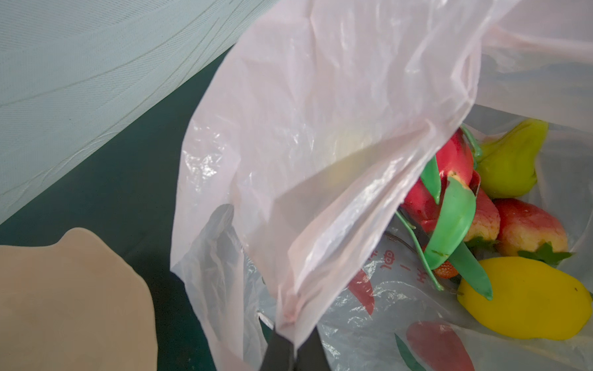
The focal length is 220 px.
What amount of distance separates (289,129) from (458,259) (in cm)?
19.1

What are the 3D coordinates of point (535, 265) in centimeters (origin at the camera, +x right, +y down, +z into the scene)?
(20.7, 6.5, 19.5)

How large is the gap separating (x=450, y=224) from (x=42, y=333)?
0.414 meters

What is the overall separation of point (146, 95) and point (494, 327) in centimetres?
51.7

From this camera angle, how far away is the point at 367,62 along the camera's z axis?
98 millimetres

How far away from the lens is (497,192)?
0.245 m

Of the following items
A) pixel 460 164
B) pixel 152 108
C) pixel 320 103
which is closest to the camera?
pixel 320 103

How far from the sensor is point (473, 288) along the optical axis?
19.6 cm

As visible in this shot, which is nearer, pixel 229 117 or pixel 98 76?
pixel 229 117

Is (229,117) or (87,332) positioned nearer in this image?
(229,117)

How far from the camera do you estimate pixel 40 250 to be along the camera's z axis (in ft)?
0.737

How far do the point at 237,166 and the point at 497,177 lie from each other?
10.81 inches

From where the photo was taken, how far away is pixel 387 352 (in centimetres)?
21.2

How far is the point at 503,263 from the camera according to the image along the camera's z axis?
0.675 ft

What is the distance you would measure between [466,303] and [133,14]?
497 mm

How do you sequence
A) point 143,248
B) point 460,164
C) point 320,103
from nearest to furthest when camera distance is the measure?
point 320,103 → point 460,164 → point 143,248

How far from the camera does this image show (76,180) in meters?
0.309

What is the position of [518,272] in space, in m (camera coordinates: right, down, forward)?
(0.194, 0.072, 0.197)

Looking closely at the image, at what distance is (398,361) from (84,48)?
18.86 inches

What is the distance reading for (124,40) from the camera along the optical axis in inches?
11.67

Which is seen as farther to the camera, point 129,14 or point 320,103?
point 129,14

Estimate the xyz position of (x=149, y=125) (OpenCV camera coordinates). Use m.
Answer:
(-0.231, -0.088, 0.344)

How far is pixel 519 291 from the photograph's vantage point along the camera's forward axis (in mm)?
193
